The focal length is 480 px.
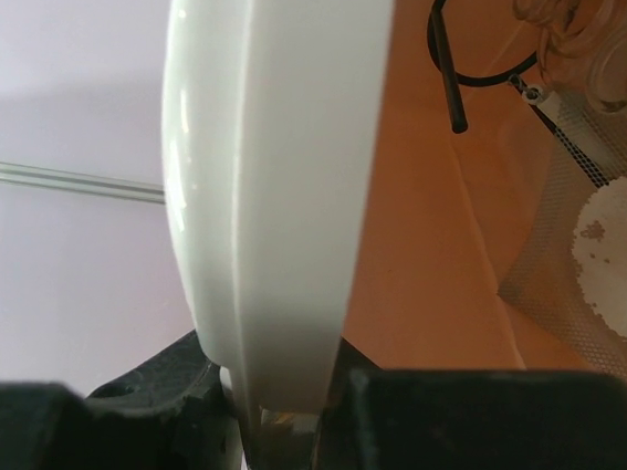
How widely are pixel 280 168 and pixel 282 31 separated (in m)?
0.02

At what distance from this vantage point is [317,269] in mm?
65

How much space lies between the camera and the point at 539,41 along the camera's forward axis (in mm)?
260

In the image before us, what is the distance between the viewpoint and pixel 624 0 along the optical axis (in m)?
0.21

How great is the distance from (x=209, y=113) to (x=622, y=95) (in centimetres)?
18.7

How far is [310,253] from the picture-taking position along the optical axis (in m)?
0.06

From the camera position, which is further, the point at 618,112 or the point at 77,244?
the point at 77,244

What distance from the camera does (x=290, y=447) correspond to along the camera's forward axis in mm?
85

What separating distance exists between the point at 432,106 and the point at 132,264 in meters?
0.73

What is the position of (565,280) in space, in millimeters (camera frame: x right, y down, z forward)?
(132, 24, 254)

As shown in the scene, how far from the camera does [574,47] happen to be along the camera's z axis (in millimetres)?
228

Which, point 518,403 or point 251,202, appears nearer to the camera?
point 518,403

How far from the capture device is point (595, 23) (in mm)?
216

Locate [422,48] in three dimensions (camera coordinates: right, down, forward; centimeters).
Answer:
(6.8, -11.6, 29.9)

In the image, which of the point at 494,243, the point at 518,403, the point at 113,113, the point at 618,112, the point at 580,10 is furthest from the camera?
the point at 113,113

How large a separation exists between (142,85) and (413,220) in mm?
460

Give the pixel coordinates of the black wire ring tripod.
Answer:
[450, 80]

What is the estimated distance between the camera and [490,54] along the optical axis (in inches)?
11.80
